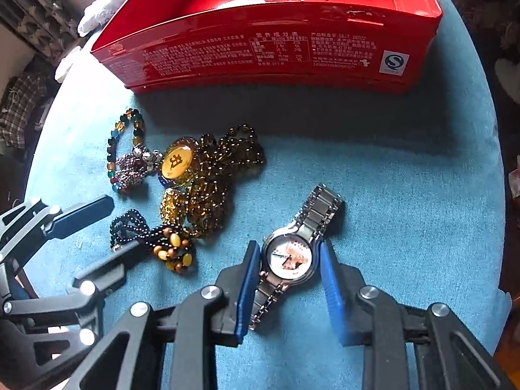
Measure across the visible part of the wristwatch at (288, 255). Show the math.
Physical size ≈ 3.1 cm
Edge pixels: (268, 235), (310, 277)
Apparent size = √((310 − 268)² + (277 − 235)²) = 59 px
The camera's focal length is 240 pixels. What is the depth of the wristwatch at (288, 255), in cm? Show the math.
Depth = focal length × physical size ÷ apparent size = 240 × 3.1 ÷ 59 = 12.6 cm
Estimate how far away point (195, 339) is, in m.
0.055
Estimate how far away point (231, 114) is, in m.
0.156
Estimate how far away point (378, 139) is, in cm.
13.7
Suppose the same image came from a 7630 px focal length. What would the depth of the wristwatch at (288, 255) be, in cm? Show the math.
Depth = focal length × physical size ÷ apparent size = 7630 × 3.1 ÷ 59 = 400.9 cm
